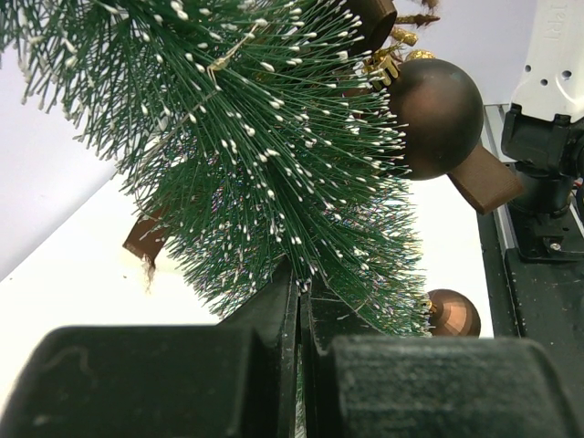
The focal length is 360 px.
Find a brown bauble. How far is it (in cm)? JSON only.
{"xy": [434, 99], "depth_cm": 13.1}
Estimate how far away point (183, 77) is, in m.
0.094
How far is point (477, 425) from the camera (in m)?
0.028
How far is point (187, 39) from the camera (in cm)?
9.2
